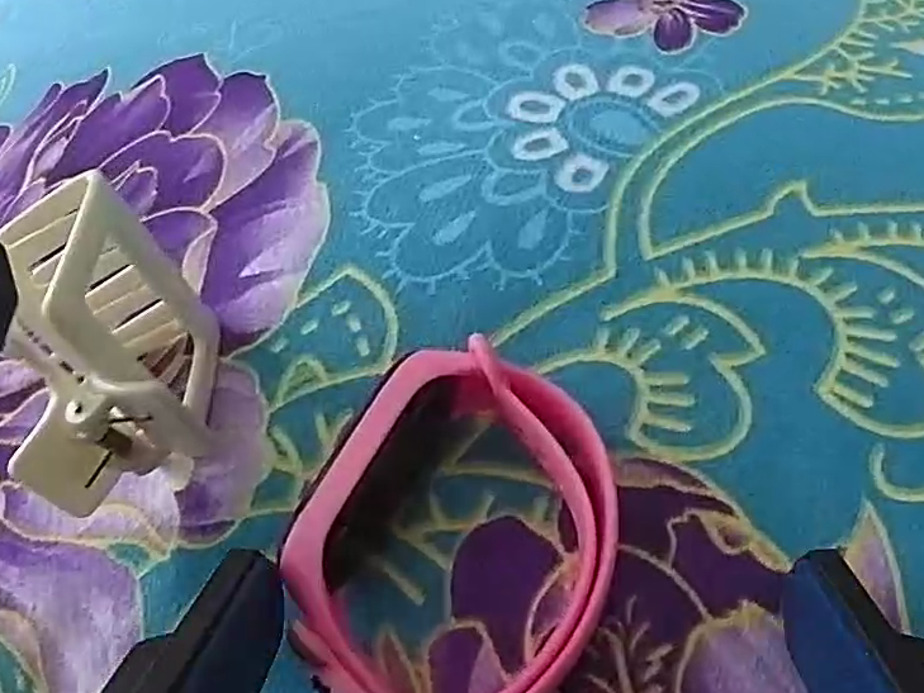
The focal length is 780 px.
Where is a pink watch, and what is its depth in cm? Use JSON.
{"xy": [373, 459], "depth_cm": 11.7}
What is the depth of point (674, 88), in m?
0.175
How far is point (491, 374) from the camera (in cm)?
12.4
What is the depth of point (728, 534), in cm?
12.2
